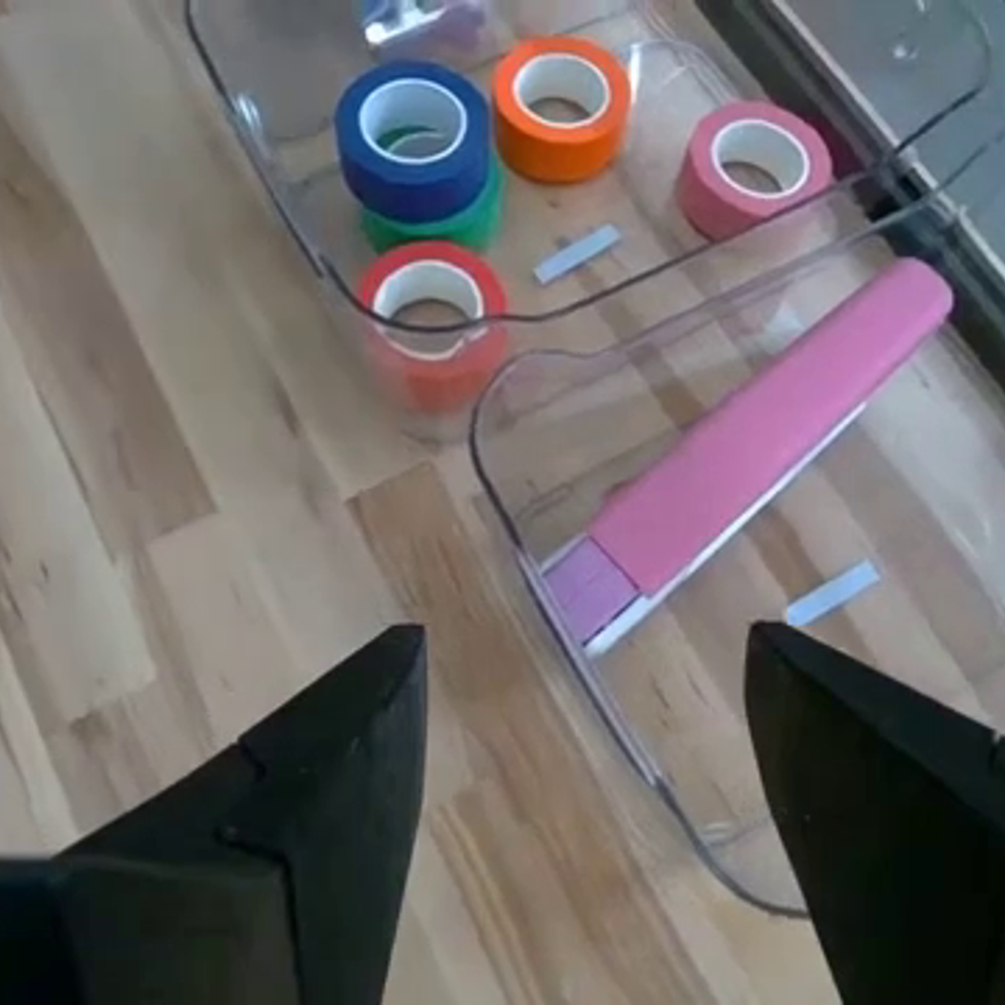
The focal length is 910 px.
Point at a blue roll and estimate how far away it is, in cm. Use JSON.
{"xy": [414, 99], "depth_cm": 36.5}
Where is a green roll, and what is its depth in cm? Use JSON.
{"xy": [470, 227], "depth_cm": 38.0}
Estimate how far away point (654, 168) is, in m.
0.422
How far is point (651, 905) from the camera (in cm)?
31.3
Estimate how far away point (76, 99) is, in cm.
41.4
